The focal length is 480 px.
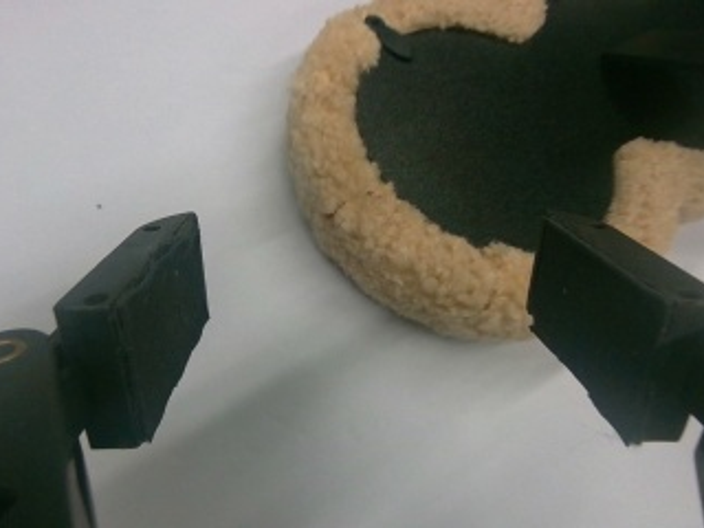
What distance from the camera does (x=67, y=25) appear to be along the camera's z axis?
0.540ft

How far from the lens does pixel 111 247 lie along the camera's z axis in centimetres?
13.7

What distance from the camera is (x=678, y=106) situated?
0.605ft

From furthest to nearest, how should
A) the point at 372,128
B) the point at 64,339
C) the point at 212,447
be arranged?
1. the point at 372,128
2. the point at 212,447
3. the point at 64,339

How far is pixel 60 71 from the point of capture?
15.6 centimetres

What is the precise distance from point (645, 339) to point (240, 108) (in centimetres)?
14.2

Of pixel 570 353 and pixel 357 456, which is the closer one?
pixel 570 353

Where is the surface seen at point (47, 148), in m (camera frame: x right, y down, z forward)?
(-0.094, -0.036, 0.144)

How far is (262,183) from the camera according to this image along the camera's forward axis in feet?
0.52

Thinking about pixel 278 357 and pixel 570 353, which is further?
pixel 278 357

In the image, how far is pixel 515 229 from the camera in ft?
0.47

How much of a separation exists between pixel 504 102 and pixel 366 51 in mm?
51

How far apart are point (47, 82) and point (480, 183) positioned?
145 mm

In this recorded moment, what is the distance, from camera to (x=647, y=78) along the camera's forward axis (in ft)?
0.61

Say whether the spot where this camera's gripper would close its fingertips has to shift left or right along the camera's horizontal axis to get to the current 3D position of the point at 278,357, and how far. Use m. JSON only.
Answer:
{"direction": "left", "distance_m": 0.023}

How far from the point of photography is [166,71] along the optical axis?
167mm

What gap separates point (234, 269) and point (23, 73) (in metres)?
0.10

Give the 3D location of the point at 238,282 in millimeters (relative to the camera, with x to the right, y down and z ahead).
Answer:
(-34, 6, 142)

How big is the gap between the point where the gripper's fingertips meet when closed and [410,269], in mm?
28

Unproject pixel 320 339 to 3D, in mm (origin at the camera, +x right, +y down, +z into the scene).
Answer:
(-10, 22, 141)

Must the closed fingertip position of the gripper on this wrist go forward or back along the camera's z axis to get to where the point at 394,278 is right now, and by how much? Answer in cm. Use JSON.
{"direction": "forward", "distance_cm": 2.6}

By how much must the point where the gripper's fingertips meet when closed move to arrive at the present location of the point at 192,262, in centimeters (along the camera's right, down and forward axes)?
(-3.6, 0.4, -0.7)

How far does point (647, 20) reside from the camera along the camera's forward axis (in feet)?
0.67

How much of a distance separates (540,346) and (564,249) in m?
0.07

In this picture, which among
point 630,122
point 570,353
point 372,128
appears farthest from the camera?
point 630,122

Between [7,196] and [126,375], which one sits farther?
[7,196]

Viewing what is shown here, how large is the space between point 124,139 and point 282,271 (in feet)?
0.22
